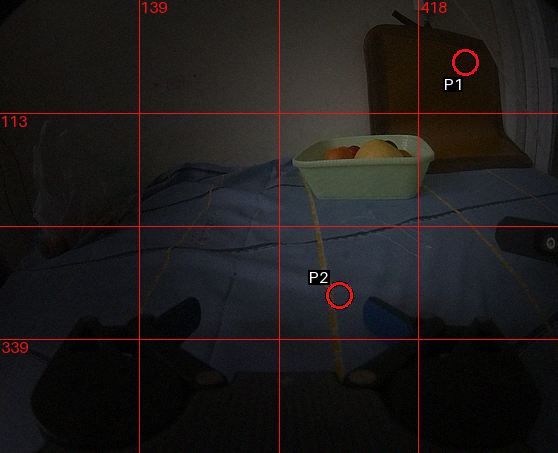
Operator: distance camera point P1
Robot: 0.347 metres
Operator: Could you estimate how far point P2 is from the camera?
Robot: 0.173 metres
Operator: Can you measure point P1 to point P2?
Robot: 0.558 metres
